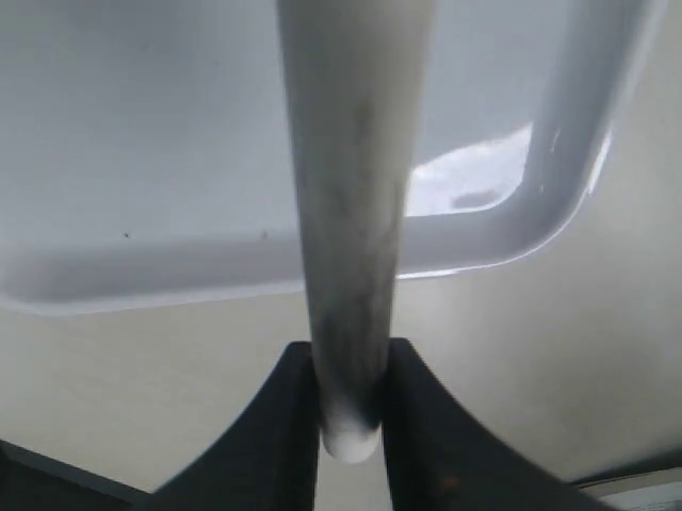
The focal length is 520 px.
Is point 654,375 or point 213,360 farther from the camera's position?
point 654,375

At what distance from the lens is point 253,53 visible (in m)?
0.14

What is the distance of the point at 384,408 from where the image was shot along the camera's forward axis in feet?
0.35

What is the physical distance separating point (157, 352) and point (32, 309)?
1.88 inches

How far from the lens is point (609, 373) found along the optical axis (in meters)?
0.26

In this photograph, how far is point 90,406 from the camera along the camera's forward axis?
0.749ft

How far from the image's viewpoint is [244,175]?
15.7 cm

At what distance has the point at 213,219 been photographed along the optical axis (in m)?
0.17

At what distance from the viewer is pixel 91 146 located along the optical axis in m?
0.14

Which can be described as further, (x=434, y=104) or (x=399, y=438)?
(x=434, y=104)

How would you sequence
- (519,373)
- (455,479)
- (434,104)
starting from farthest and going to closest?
(519,373), (434,104), (455,479)

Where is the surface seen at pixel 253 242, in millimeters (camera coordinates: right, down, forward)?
(-28, 3, 172)

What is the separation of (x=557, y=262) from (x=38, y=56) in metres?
0.18

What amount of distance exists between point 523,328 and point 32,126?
19.4cm

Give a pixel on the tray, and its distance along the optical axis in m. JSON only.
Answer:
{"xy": [555, 202], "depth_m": 0.176}

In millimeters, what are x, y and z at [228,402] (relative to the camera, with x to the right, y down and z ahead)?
(-50, 77, 239)

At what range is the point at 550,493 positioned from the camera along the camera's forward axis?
62mm

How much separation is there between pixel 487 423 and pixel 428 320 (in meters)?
0.10
